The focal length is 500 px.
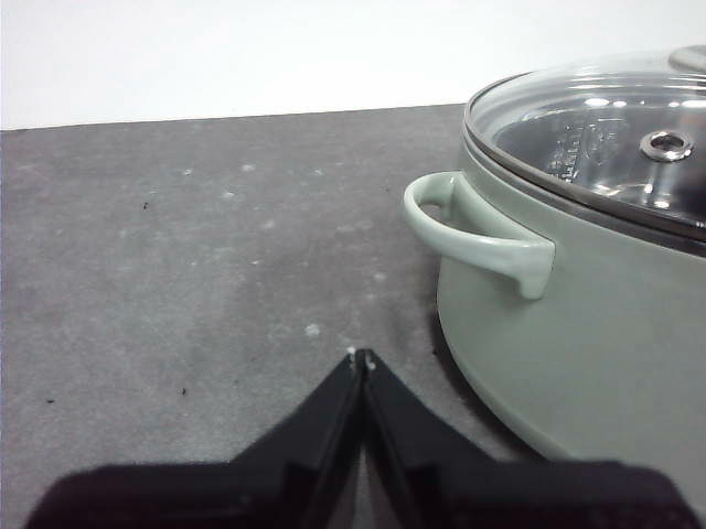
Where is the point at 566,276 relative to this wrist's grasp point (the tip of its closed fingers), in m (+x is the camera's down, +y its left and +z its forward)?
(-0.023, -0.074, 0.048)

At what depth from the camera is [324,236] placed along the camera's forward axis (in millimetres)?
427

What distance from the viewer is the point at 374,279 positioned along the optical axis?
0.372 metres

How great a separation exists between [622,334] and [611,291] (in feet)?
0.051

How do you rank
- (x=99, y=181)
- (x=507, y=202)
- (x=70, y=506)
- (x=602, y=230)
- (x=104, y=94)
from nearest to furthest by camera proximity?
(x=70, y=506) → (x=602, y=230) → (x=507, y=202) → (x=99, y=181) → (x=104, y=94)

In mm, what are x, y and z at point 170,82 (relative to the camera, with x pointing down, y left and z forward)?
(-247, 256, 677)

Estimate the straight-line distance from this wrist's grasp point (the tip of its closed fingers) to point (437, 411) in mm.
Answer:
151

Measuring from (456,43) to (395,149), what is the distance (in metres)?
0.237

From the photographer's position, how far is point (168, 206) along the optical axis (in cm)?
47.9

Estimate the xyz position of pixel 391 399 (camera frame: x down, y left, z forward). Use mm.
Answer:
(27, -6, 101)

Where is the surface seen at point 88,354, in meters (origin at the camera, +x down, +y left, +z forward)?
(0.055, 0.169, 0.312)

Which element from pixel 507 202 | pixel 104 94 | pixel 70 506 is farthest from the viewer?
pixel 104 94

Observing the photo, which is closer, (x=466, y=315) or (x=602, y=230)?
(x=602, y=230)

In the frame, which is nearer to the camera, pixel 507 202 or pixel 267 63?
pixel 507 202

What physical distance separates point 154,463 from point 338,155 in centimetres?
41.0

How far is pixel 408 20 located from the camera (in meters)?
0.691

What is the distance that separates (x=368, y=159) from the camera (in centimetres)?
57.0

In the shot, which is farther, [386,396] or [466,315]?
[466,315]

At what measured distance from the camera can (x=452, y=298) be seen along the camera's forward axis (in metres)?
0.262

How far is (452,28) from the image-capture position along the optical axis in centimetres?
70.7

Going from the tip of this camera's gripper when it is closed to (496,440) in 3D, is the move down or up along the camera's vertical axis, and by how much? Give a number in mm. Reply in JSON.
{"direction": "down", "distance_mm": 61}

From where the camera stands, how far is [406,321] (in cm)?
33.2

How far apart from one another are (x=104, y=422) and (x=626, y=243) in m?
0.262

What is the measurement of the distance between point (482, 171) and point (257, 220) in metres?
0.280

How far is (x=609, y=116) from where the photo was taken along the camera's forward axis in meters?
0.323

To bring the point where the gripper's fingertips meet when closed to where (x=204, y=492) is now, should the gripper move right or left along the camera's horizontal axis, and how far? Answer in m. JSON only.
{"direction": "left", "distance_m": 0.017}

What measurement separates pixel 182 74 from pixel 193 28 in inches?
2.39
